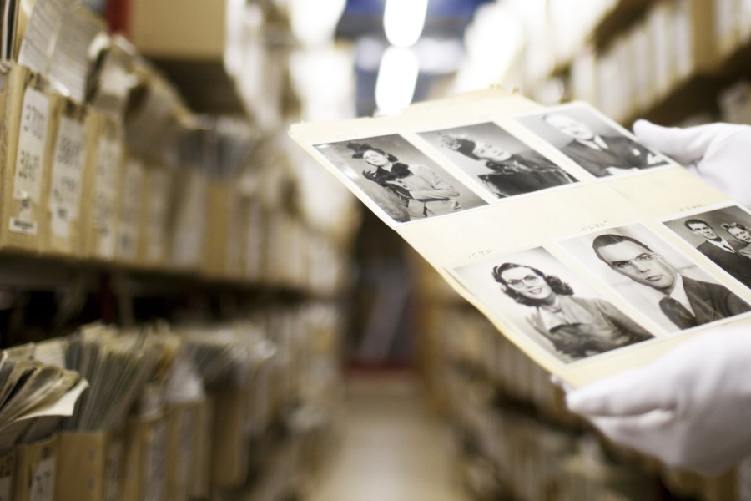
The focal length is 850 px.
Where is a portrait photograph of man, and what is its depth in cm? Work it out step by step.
Pixel: (654, 276)
Endpoints: (560, 240), (746, 312)
Apparent span = √((746 - 560)² + (312 - 240)²) = 199 px
True span ≈ 12.3 cm
Depth = focal length · true span / apparent span = 850 · 12.3 / 199 = 52.5 cm
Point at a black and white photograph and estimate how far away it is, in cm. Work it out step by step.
Pixel: (550, 304)
Endpoints: (458, 267), (652, 337)
Apparent span = √((652 - 458)² + (337 - 267)²) = 206 px
True span ≈ 12.0 cm
Depth = focal length · true span / apparent span = 850 · 12.0 / 206 = 49.5 cm
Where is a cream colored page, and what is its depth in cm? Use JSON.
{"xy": [558, 230], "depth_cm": 55.2}
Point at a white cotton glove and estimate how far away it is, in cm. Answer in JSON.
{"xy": [720, 394], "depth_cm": 40.6}
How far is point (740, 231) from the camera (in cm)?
56.7
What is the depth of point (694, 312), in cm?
49.8
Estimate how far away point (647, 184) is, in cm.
61.3
